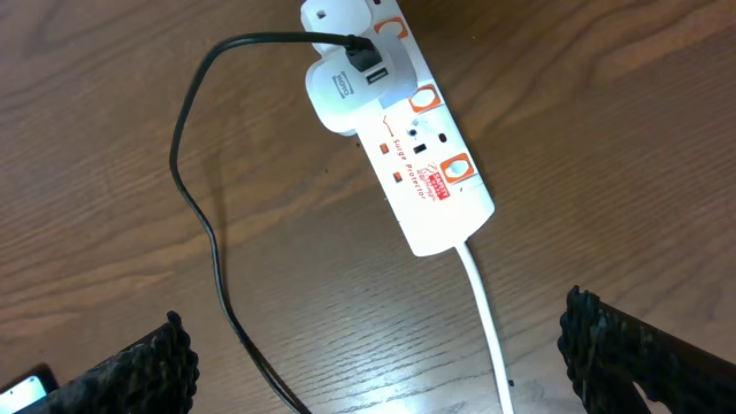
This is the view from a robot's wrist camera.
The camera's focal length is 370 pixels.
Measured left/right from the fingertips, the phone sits 307 millimetres left.
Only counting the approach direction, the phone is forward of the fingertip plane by 166 millimetres.
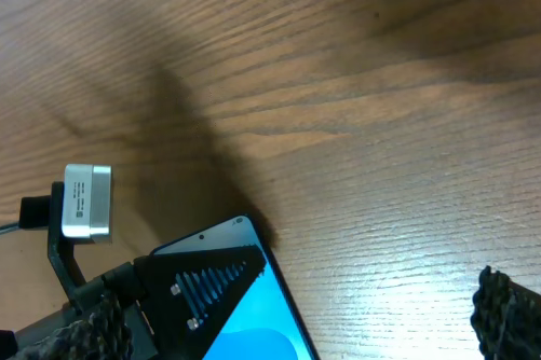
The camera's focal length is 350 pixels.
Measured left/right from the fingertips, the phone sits 20 millimetres left.
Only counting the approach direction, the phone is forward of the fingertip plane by 106 millimetres.
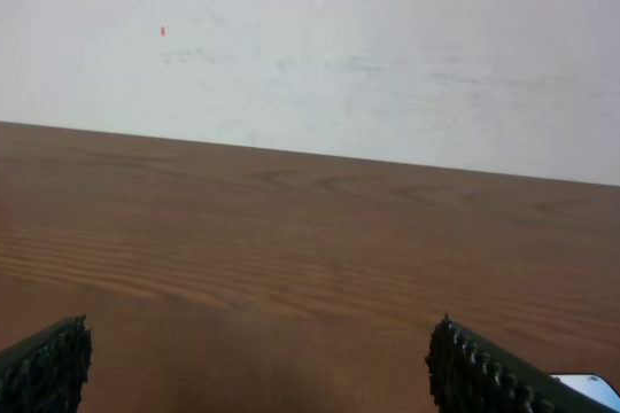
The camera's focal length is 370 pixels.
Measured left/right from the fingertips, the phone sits 237 millimetres right.
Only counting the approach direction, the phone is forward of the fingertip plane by 113 millimetres.
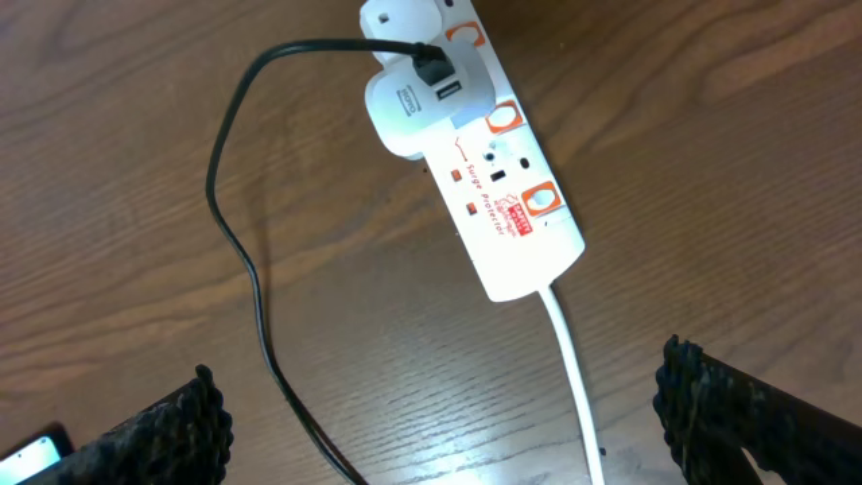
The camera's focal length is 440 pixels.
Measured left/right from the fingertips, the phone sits 301 millimetres left.
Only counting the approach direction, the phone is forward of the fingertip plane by 169 millimetres.
